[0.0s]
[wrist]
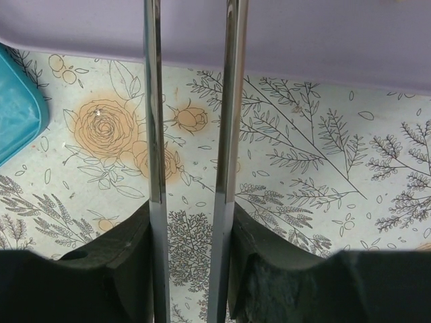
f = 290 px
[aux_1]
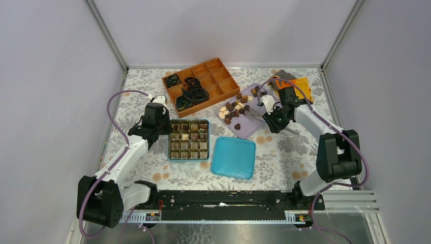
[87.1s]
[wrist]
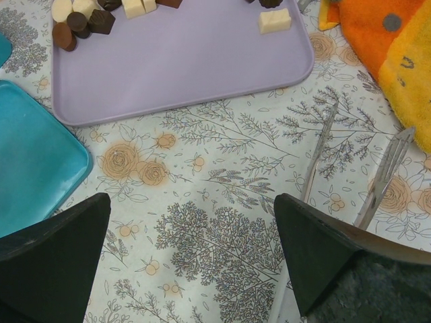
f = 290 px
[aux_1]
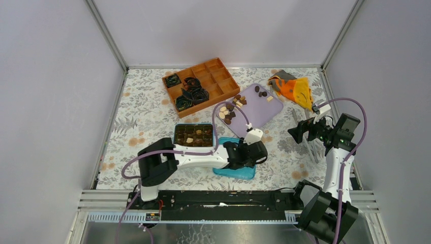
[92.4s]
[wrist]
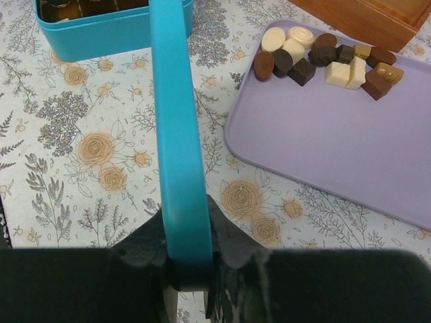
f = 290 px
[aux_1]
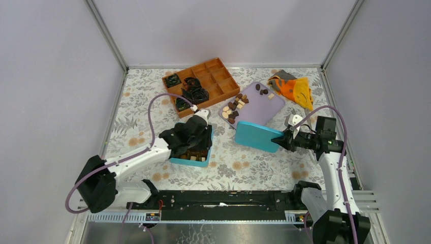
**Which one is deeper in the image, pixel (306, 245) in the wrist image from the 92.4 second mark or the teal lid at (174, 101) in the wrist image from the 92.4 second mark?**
pixel (306, 245) in the wrist image from the 92.4 second mark

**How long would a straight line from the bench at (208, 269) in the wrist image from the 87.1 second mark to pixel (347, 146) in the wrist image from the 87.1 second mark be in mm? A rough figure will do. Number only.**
190

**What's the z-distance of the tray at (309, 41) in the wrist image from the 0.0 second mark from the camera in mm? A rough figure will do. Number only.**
170

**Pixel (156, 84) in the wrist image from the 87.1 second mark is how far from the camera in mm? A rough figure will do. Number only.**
341

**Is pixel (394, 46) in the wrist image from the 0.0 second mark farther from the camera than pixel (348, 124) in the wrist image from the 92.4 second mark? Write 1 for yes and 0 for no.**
0

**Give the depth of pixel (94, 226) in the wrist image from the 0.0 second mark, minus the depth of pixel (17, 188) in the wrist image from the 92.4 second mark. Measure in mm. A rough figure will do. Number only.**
-76

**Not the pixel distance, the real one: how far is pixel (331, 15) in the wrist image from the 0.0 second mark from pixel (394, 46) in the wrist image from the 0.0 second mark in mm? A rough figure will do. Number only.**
43

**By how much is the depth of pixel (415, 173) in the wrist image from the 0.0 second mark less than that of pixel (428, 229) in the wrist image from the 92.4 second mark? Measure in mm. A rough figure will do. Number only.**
104

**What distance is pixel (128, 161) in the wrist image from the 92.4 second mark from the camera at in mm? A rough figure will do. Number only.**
317

